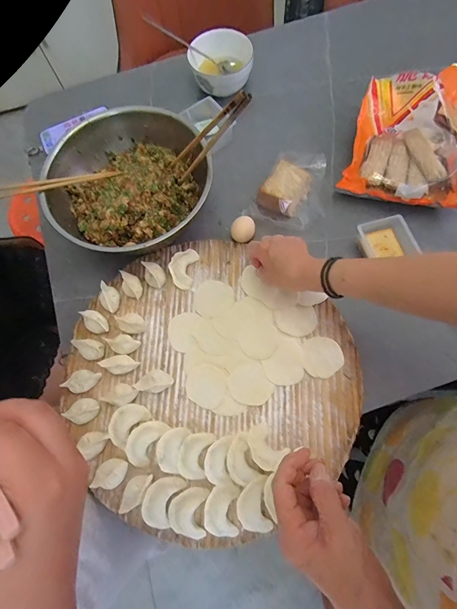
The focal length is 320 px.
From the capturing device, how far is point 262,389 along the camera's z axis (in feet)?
1.494

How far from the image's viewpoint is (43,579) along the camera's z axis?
0.520 feet

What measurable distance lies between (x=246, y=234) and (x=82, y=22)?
5.269 ft

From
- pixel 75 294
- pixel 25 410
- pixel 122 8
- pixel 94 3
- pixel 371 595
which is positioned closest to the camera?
pixel 25 410

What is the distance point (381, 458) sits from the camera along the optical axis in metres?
0.570

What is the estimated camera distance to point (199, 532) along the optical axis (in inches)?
16.02

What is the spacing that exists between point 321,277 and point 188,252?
0.755 ft

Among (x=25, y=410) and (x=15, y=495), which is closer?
(x=15, y=495)

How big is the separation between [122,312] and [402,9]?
96.5cm

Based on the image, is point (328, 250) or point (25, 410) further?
point (328, 250)

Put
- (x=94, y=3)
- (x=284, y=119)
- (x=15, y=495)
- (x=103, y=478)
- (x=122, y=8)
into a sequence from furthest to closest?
(x=94, y=3)
(x=122, y=8)
(x=284, y=119)
(x=103, y=478)
(x=15, y=495)

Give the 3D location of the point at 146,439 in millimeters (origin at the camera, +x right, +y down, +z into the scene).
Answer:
(-112, 186, 436)

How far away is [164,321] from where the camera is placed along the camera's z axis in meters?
0.499

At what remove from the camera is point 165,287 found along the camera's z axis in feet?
1.697

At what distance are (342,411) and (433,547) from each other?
163 millimetres

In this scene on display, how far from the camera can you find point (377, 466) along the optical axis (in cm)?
57.0

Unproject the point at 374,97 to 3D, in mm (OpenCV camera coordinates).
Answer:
(258, -365, 560)

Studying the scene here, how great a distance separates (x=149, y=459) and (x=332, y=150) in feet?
1.967

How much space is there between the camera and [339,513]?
0.804 ft

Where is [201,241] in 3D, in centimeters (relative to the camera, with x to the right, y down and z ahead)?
(-4.6, -10.7, 54.1)

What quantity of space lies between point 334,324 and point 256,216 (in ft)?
0.750

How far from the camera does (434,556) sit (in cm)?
32.9

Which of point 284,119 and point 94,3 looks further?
point 94,3
